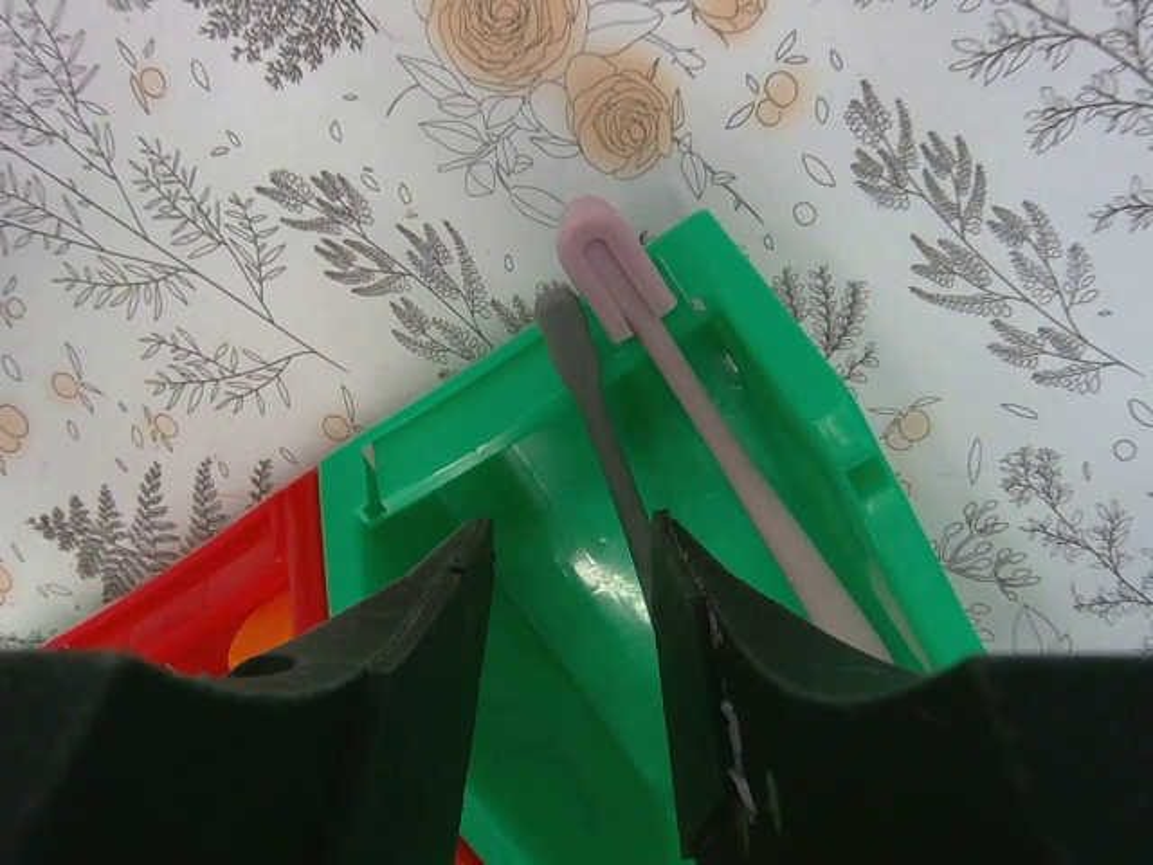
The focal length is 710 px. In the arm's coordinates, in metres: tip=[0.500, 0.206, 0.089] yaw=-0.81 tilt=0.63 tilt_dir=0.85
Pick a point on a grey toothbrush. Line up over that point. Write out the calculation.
Grey toothbrush: pixel (599, 424)
Spot straight below the gripper: (587, 451)
Offset right in the picture ~ 0.005 m
Offset up in the picture ~ 0.019 m
Picture right, in the arm's axes = (cos(yaw), sin(yaw)) = (cos(-0.81), sin(-0.81)) = (0.689, -0.724)
Picture up, in the arm's axes = (-sin(yaw), cos(yaw)) = (0.724, 0.689)
Move = offset right * picture right + offset up * picture up = 0.005 * (0.689, -0.724) + 0.019 * (0.724, 0.689) = (0.017, 0.009) m
Goal = tip + move = (0.500, 0.206) + (0.017, 0.009) = (0.517, 0.215) m
Distance to move = sqrt(0.017**2 + 0.009**2) = 0.019 m
Lined up before the move (within 0.02 m)? 0.019 < 0.02, so yes
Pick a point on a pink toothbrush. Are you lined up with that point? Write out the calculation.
Pink toothbrush: pixel (723, 449)
Spot straight below the gripper: (587, 451)
Offset right in the picture ~ 0.034 m
Offset up in the picture ~ 0.012 m
Picture right, in the arm's axes = (cos(yaw), sin(yaw)) = (cos(-0.81), sin(-0.81)) = (0.689, -0.724)
Picture up, in the arm's axes = (-sin(yaw), cos(yaw)) = (0.724, 0.689)
Move = offset right * picture right + offset up * picture up = 0.034 * (0.689, -0.724) + 0.012 * (0.724, 0.689) = (0.032, -0.016) m
Goal = tip + move = (0.500, 0.206) + (0.032, -0.016) = (0.532, 0.190) m
Distance to move = sqrt(0.032**2 + (-0.016)**2) = 0.036 m
Lined up (within 0.02 m)? 0.036 >= 0.02, so no
